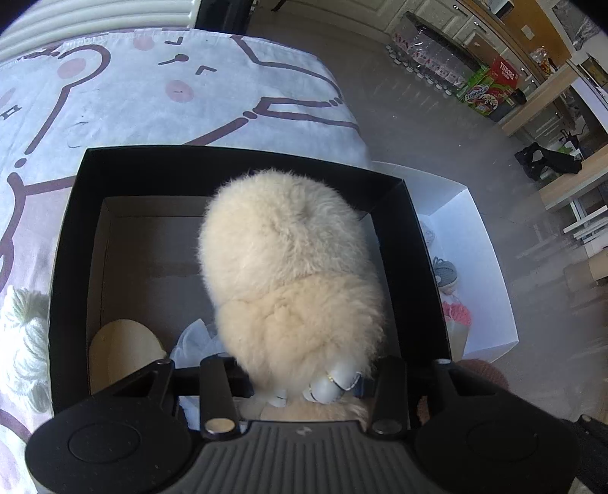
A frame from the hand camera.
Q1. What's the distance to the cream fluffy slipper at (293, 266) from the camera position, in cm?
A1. 10.1

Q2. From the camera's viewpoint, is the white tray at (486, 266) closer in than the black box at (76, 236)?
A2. No.

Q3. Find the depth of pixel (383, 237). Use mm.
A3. 200

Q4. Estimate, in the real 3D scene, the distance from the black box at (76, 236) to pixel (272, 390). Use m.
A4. 0.113

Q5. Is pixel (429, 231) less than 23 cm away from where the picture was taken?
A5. No.

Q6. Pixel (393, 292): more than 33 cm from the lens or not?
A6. No.

